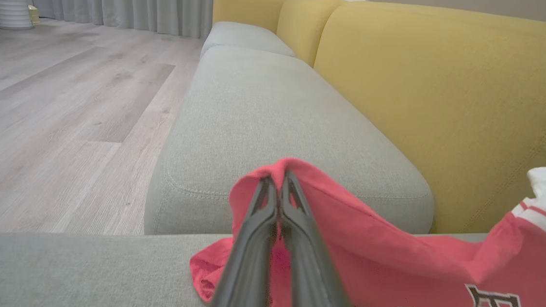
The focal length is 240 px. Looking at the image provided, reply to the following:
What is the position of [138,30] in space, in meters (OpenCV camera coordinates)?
(-1.689, -1.552, 2.976)

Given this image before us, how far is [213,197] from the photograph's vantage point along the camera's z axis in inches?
14.34

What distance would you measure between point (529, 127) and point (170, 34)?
358.0 cm

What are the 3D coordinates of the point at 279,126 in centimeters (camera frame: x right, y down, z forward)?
(1.4, -5.9, 51.7)

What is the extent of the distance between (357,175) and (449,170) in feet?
0.77

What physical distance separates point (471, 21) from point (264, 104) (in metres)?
0.52

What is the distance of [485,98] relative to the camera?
17.54 inches

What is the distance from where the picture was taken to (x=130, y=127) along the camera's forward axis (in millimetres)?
1100

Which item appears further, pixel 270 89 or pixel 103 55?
pixel 103 55

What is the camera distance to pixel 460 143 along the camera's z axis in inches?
19.06

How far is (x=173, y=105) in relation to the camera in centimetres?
137.6

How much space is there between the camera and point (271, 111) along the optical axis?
57.3cm

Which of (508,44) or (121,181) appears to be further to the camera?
(121,181)

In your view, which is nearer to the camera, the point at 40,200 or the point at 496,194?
the point at 496,194

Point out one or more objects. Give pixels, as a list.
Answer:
- white ribbed pot [8,4]
- red garment [403,259]

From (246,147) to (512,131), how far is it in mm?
477

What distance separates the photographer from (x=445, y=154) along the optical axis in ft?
1.69

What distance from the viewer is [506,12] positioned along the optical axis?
27.10 inches
